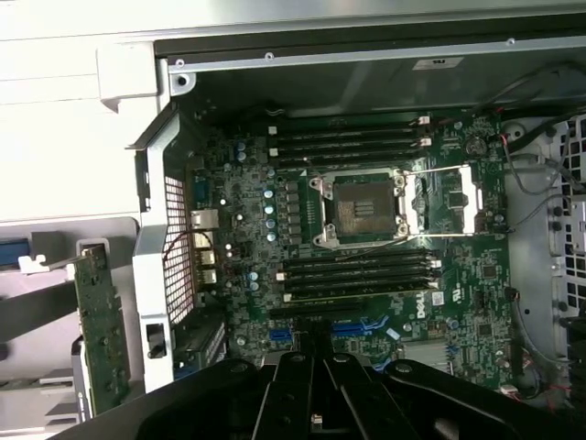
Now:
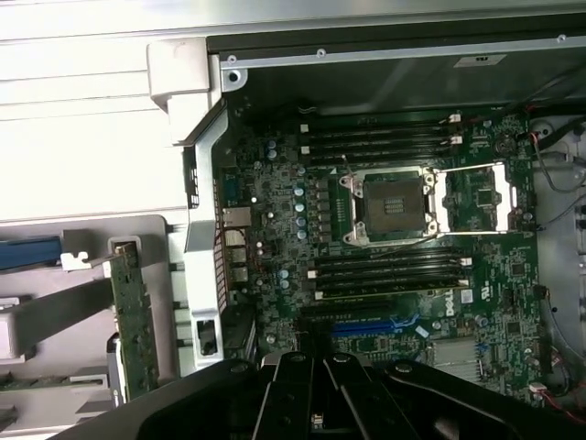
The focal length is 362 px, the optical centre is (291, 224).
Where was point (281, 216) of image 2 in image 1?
[251, 218]
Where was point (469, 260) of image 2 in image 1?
[438, 263]
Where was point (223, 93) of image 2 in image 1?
[173, 97]
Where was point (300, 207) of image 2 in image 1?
[270, 209]
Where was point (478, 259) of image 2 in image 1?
[449, 262]
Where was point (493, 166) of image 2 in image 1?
[460, 168]
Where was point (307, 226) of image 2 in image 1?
[277, 228]
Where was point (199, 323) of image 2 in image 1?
[148, 326]
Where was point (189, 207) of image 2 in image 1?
[143, 211]
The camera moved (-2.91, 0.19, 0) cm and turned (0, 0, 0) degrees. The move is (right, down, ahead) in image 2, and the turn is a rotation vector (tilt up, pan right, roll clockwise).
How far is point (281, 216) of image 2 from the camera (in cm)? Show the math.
Match in image 1: (251, 218)
Lens distortion: small
With the camera's turn undone = (251, 218) rotated by (0, 0, 0) degrees = (251, 218)
Disparity in x = 251 - 281 = -30 px
Pixels from centre = 251 - 291 = -40 px
Depth = (focal length * move right - pixels from centre * move ahead) / disparity = (362 * (-2.91) - (-40) * 0) / (-30) = (-1053.42 - 0) / (-30) = -1053.42 / (-30) = 35.1 cm
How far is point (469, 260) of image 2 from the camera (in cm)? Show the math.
Match in image 1: (438, 263)
Lens distortion: small
With the camera's turn undone = (438, 263) rotated by (0, 0, 0) degrees = (438, 263)
Disparity in x = 438 - 469 = -31 px
Pixels from centre = 438 - 291 = 147 px
Depth = (focal length * move right - pixels from centre * move ahead) / disparity = (362 * (-2.91) - 147 * 0) / (-31) = (-1053.42 - 0) / (-31) = -1053.42 / (-31) = 34.0 cm
